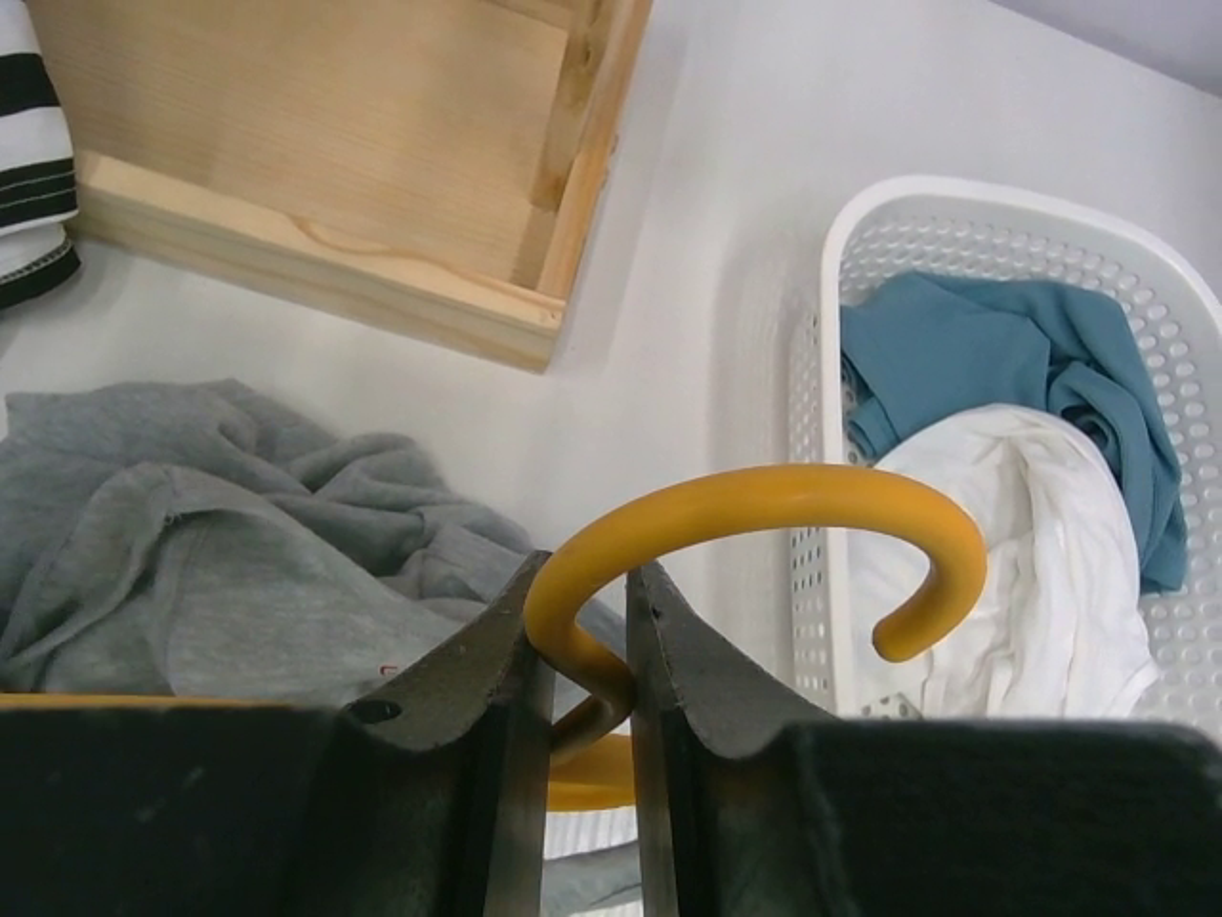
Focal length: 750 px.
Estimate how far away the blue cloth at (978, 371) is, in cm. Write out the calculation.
Actual size: about 18.9 cm
Opposite edges: (848, 308), (1179, 470)
Size in pixels = sqrt((1179 - 848)^2 + (470 - 308)^2) = 369 px
Depth = focal length * actual size / size in pixels = 750 * 18.9 / 369 = 38.4 cm
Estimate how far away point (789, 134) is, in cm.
47.3
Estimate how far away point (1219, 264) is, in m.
0.533
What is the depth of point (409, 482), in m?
0.331
